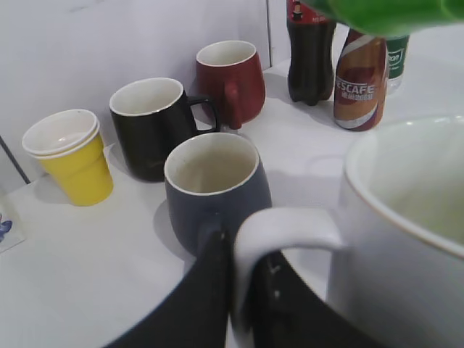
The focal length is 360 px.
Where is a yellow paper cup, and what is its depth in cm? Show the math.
Pixel: (69, 155)
Edge pixels: (46, 117), (111, 189)
Span in pixels = sqrt((111 - 46)^2 + (189 - 117)^2) = 97 px
Real span ≈ 10.0 cm
Distance from the camera = focal length * real span / span in pixels = 360 * 10.0 / 97 = 37.1 cm
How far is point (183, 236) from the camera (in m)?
0.293
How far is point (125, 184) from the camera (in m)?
0.409
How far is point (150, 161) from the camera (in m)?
0.387
